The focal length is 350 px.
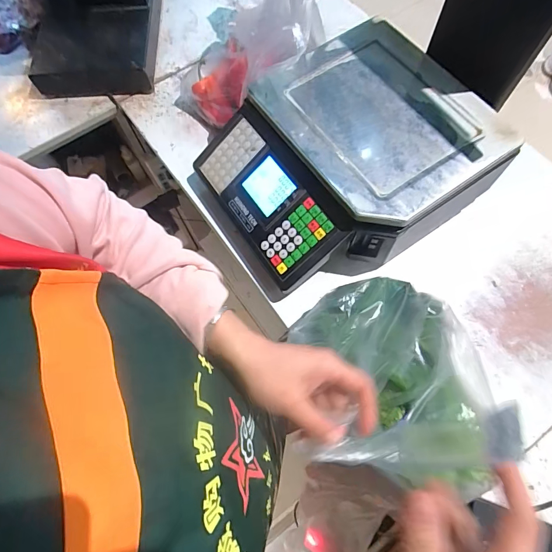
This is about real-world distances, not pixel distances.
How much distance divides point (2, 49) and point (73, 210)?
871 mm

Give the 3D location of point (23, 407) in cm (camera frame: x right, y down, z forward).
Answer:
(-11.8, 6.1, 16.4)

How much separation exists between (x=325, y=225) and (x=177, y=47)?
63.4cm

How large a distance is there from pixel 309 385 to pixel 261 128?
0.45 meters

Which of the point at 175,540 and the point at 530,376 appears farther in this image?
the point at 530,376

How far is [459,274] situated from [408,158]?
0.23 m

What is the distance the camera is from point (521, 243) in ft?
2.03

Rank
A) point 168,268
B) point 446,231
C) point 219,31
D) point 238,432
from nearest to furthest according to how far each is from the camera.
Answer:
point 238,432
point 168,268
point 446,231
point 219,31

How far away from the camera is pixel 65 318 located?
8.01 inches

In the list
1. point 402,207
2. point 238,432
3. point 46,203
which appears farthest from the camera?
point 402,207

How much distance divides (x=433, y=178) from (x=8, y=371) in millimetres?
519

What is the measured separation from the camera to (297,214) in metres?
0.56

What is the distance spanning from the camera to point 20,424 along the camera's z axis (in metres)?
0.16

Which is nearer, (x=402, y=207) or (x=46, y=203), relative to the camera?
(x=46, y=203)

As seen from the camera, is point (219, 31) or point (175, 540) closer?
point (175, 540)

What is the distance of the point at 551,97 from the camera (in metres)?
1.58

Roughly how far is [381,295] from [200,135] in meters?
0.50

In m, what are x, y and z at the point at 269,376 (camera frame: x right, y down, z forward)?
(-0.005, 0.086, 0.300)

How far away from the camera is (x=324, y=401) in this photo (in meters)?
0.33

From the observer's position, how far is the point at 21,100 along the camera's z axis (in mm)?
799

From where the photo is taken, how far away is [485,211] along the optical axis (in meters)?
0.62

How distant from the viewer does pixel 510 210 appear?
62.6cm

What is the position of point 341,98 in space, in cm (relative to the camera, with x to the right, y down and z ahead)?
(10.5, -28.3, 55.9)
